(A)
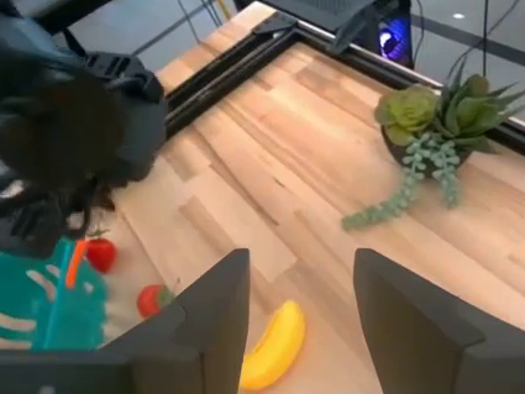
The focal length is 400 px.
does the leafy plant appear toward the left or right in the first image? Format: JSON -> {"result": "right"}
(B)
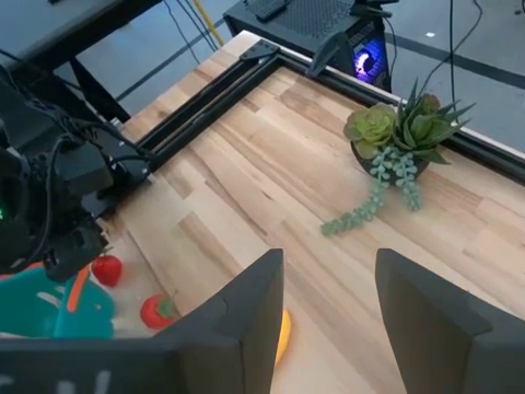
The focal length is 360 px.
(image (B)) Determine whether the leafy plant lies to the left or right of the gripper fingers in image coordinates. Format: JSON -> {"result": "right"}
